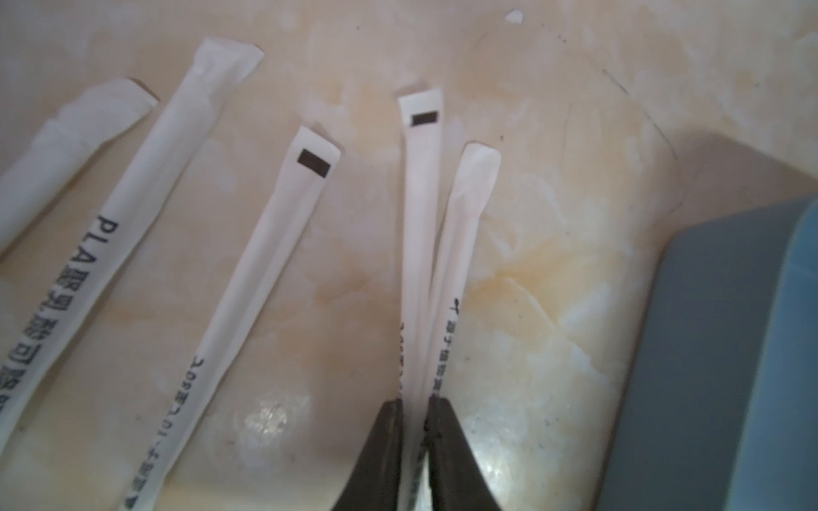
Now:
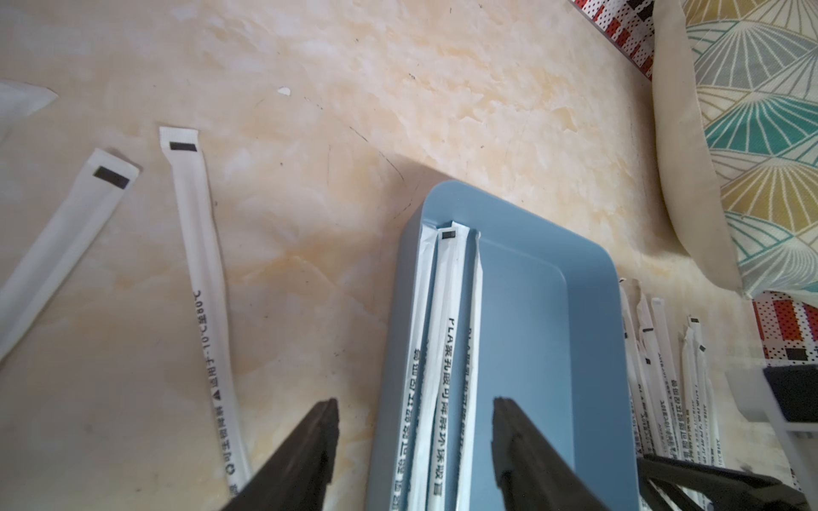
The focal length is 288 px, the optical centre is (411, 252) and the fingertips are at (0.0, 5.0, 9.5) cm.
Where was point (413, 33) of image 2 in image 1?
out of view
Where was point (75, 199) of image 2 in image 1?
[281, 192]
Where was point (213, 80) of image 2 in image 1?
[425, 11]
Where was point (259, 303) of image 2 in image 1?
[460, 339]
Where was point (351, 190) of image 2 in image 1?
[594, 177]
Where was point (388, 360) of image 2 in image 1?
[616, 443]
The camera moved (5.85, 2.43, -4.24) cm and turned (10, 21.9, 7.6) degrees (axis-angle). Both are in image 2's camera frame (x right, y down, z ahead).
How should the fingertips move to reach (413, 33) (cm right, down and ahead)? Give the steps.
In image 1: out of view, so can't triangulate
Depth ≈ 23.2 cm
Right of the camera ≈ 0.1 cm
Down from the camera ≈ -16.5 cm
Offset = (right, down, depth) − fingertips = (0.1, -16.5, 23.2) − (0.0, 5.0, 9.5) = (0.1, -21.5, 13.7) cm
If I closed now, would that point be between the fingertips? no
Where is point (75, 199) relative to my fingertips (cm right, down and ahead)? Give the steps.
In image 1: (281, 192)
Lens distortion: small
With the camera's turn undone = (281, 192) rotated by (-10, -21.9, -7.6) degrees = (109, 265)
Shift in y = 265 − 199 = 66 px
Pixels from centre = 265 − 252 = 13 px
Depth = (focal length × move down − pixels from centre × move ahead) ÷ shift = (288 × 2.43 − 13 × (-4.24)) ÷ 66 = (699.84 − (-55.12)) ÷ 66 = 754.96 ÷ 66 = 11.4 cm
Right of the camera = (x − centre x) × depth ÷ focal length = (75 − 411) × 11.4 ÷ 288 = -13.3 cm
Down from the camera = (y − centre y) × depth ÷ focal length = (199 − 252) × 11.4 ÷ 288 = -2.1 cm
Offset = (right, down, depth) − fingertips = (-13.3, -2.1, 11.4) − (0.0, 5.0, 9.5) = (-13.3, -7.1, 1.9) cm
If I closed now, would that point be between the fingertips? no
